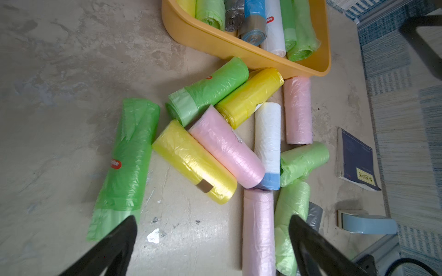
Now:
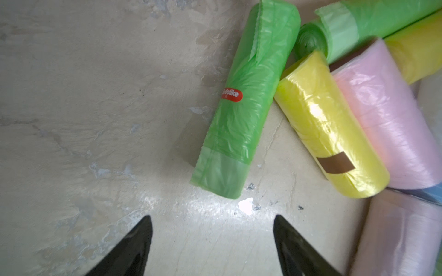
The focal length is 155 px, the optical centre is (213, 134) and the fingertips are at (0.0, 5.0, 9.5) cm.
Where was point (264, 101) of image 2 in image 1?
[141, 161]
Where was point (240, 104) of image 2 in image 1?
[120, 170]
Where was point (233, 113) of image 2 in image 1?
[115, 178]
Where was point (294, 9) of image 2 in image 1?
[149, 101]
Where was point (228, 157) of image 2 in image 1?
[116, 211]
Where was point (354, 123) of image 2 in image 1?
[209, 158]
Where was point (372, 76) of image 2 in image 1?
[209, 129]
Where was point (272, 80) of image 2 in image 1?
[143, 147]
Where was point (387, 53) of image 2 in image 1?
[216, 113]
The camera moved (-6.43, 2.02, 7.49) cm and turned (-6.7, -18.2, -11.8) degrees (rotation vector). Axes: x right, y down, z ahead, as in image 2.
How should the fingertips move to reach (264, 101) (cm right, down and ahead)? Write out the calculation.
Match in image 1: (141, 161)
Lens distortion: small
Without the rotation = (141, 161) rotated by (6.7, 18.2, 11.8) degrees = (193, 132)
Parallax in x = 193 - 264 = -71 px
Pixels from centre = 193 - 213 = -20 px
Depth = (focal length · move right - pixels from centre · move ahead) / parallax = (155 · (-6.43) - (-20) · 7.49) / (-71) = (-996.65 - (-149.8)) / (-71) = -846.85 / (-71) = 11.9 cm
Right of the camera ≈ 3.9 cm
Down from the camera ≈ -2.3 cm
Offset = (right, down, depth) - fingertips = (3.9, -2.3, 11.9) - (0.0, 5.0, 9.5) = (3.9, -7.3, 2.4) cm
Between the fingers? no
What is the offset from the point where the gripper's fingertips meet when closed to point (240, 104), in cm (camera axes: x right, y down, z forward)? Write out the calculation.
Match in image 1: (120, 170)
Lens distortion: small
Without the rotation = (120, 170) rotated by (6.7, 18.2, 11.8) degrees = (176, 136)
Parallax in x = 176 - 240 = -64 px
Pixels from centre = 176 - 213 = -37 px
Depth = (focal length · move right - pixels from centre · move ahead) / parallax = (155 · (-6.43) - (-37) · 7.49) / (-64) = (-996.65 - (-277.13)) / (-64) = -719.52 / (-64) = 11.2 cm
Right of the camera ≈ 2.0 cm
Down from the camera ≈ -2.0 cm
Offset = (right, down, depth) - fingertips = (2.0, -2.0, 11.2) - (0.0, 5.0, 9.5) = (2.0, -7.0, 1.7) cm
Between the fingers? no
